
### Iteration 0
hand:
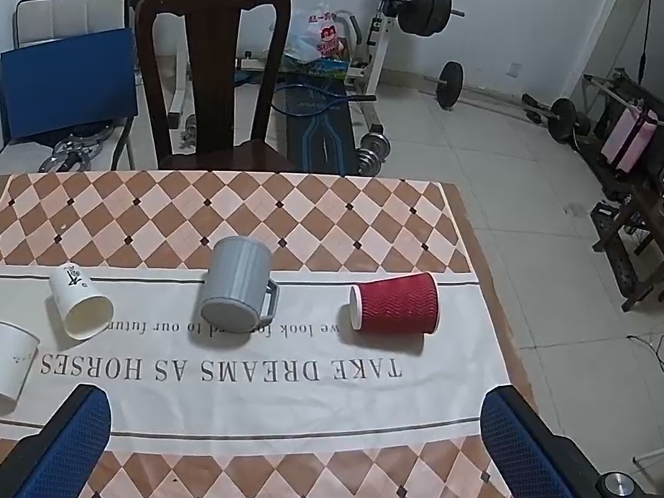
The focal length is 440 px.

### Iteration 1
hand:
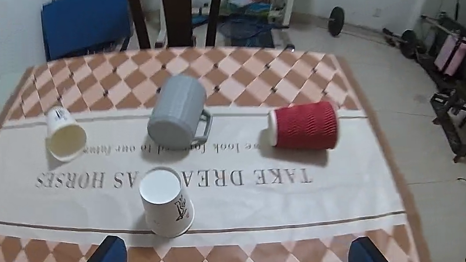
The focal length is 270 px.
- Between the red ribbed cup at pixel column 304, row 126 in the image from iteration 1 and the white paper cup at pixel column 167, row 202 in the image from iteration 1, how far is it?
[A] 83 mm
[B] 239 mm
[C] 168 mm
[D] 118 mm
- [B]
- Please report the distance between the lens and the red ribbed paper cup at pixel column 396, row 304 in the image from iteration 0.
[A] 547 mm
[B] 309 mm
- [A]
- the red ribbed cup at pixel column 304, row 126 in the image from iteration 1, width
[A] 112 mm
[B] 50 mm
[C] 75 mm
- [C]
